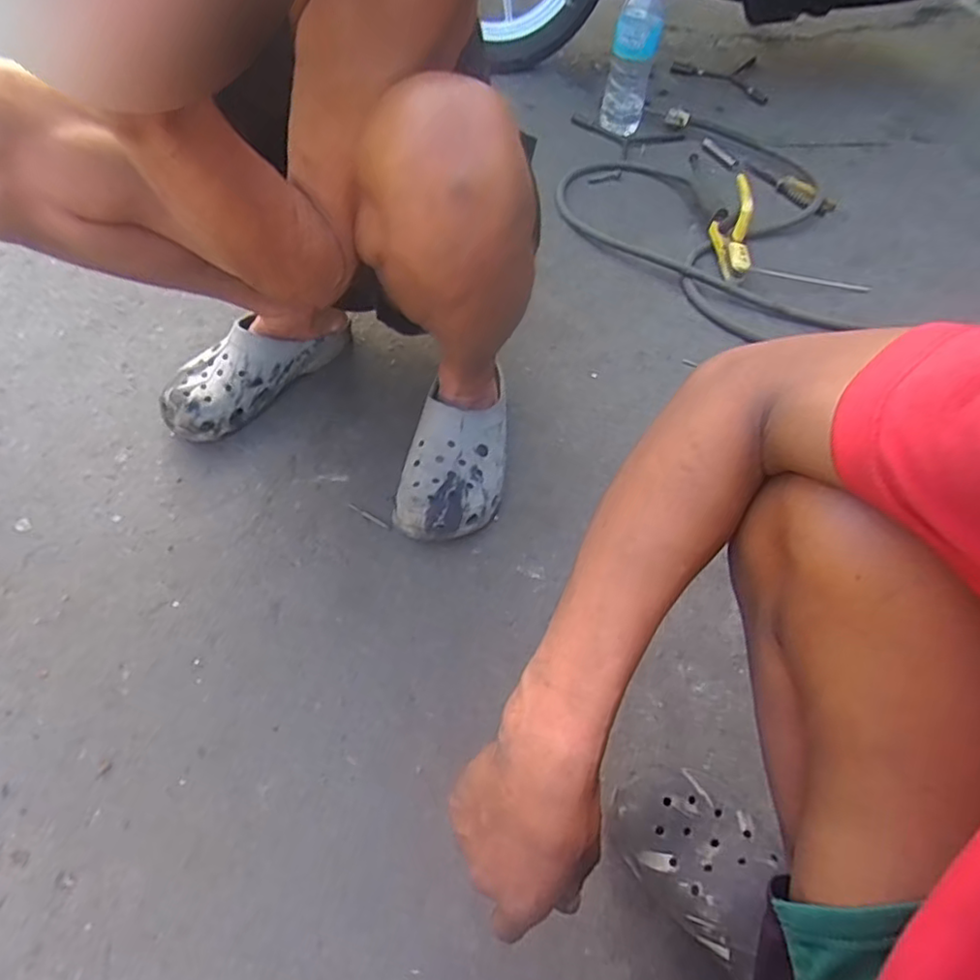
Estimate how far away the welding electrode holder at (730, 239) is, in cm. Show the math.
Edge pixels: (737, 174), (732, 280)
True size: about 17.3 cm
Size in the image = sqrt((737 - 732)^2 + (280 - 174)^2) = 106 px
Focal length: about 640 px
Distance = focal length * true size / size in the image = 640 * 17.3 / 106 = 104.5 cm
